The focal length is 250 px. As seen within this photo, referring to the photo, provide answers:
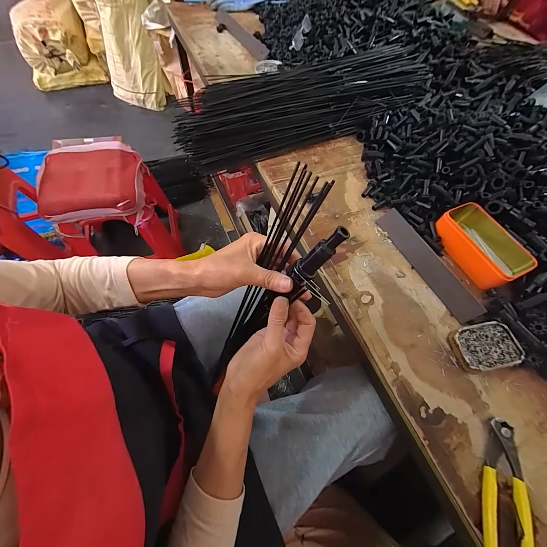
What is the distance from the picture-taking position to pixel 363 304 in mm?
393

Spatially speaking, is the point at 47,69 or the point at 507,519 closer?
the point at 507,519

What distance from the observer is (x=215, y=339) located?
1.504 ft

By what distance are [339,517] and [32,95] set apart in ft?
8.768

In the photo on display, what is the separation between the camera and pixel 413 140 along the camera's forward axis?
0.501 metres

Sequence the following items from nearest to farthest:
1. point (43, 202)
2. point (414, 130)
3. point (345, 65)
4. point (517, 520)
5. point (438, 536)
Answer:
point (517, 520), point (414, 130), point (345, 65), point (438, 536), point (43, 202)

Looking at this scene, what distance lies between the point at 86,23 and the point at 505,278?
2397mm

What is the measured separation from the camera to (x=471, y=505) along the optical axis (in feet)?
0.930

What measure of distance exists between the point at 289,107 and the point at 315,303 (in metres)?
0.517

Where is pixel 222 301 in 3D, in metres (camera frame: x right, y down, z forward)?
(-0.092, 0.051, 0.457)

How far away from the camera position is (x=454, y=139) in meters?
0.464

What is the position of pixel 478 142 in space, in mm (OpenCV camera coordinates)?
(364, -232, 445)

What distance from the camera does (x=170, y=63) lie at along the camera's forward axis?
104.6 cm

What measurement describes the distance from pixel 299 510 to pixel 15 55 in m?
2.992

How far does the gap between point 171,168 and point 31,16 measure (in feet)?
4.102

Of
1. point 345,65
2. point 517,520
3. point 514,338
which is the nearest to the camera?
point 517,520

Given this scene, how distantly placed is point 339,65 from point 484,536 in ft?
2.683

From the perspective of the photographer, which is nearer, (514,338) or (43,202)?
(514,338)

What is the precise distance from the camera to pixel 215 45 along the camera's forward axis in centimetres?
72.8

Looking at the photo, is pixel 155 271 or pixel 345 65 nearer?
pixel 155 271

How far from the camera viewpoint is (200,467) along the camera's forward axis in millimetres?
293

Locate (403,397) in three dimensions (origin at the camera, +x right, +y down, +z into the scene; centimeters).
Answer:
(17.3, 16.4, 33.3)

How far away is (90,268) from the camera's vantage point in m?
0.337
